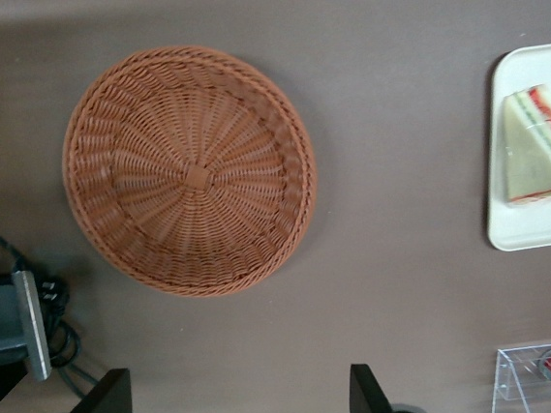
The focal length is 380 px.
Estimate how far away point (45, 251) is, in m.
0.513
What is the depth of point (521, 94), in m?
0.471
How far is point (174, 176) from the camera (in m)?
0.474
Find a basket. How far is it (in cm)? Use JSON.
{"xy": [190, 168], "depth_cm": 47.2}
